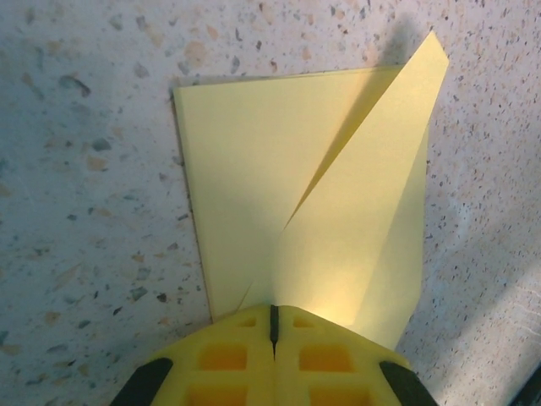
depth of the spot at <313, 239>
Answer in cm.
About 9.9 cm.
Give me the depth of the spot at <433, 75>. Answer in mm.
Approximately 112 mm.
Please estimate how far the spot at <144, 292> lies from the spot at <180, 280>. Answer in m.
Approximately 0.008 m.
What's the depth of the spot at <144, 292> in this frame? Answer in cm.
7.1 cm.
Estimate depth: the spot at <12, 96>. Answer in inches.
I'd say 2.0 in.
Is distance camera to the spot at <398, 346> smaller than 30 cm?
Yes
